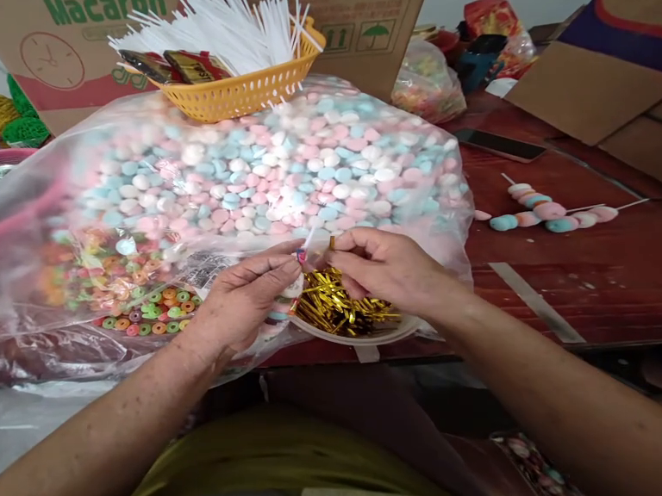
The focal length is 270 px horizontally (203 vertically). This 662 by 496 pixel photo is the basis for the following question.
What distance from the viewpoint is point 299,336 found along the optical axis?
32.3cm

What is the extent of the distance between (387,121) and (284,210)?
0.226 meters

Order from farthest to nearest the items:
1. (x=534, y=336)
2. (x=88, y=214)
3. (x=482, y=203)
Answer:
1. (x=482, y=203)
2. (x=88, y=214)
3. (x=534, y=336)

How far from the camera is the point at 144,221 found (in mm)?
290

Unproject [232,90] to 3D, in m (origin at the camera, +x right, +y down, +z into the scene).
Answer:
(-0.111, -0.247, 0.287)

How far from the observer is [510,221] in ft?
1.671

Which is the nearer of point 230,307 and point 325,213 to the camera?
point 230,307

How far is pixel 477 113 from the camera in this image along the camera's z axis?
2.697 ft

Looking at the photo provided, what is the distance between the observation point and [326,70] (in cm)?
48.1

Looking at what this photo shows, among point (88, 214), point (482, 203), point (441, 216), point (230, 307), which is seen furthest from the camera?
point (482, 203)

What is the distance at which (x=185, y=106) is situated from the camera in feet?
1.041

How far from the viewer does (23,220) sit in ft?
0.747

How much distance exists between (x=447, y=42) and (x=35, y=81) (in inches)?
41.60

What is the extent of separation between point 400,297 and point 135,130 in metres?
0.424

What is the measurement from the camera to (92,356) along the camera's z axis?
259mm

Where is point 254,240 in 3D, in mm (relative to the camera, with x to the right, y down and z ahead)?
(-109, -14, 384)

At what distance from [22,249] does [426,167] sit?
21.67 inches

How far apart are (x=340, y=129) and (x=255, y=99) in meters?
0.132

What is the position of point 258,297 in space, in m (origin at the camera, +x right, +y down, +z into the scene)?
(-0.052, 0.048, 0.195)

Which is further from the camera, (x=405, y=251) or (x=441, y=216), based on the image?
(x=441, y=216)

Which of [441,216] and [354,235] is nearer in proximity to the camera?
[354,235]

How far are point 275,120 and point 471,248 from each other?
0.375 m

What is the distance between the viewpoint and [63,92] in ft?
1.153
